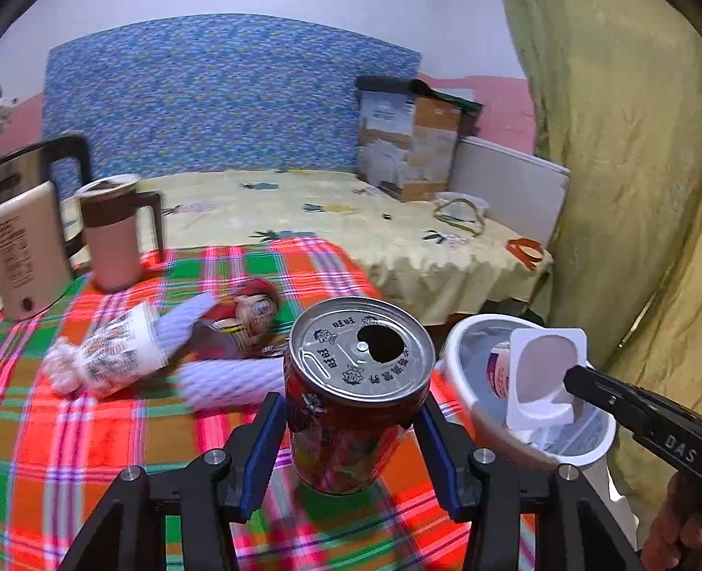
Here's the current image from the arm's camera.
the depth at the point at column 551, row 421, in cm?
The camera is 14.3 cm from the point at column 551, row 421.

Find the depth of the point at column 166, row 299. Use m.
About 0.303 m from the camera.

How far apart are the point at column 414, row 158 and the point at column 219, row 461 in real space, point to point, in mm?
It's about 1346 mm.

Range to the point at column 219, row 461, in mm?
It's roughly 67 mm from the lens.

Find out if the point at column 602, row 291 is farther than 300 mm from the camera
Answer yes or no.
Yes.

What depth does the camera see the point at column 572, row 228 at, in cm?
Roughly 87.5 cm from the viewpoint.

